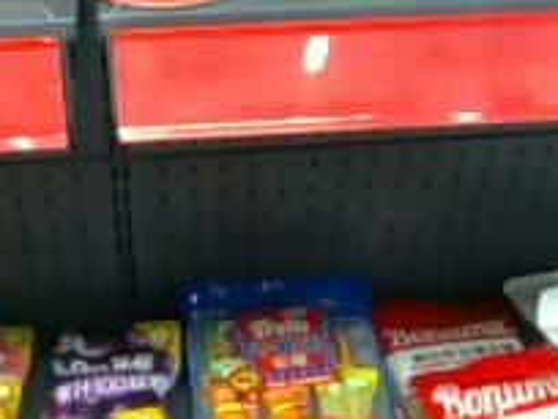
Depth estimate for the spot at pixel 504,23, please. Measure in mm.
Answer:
334
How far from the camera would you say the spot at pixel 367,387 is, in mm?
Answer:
680
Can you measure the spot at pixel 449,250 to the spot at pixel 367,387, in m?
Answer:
0.179
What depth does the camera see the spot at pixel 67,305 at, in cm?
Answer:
76.4
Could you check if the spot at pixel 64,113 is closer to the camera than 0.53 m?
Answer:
Yes.
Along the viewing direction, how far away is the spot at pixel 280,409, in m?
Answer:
0.654
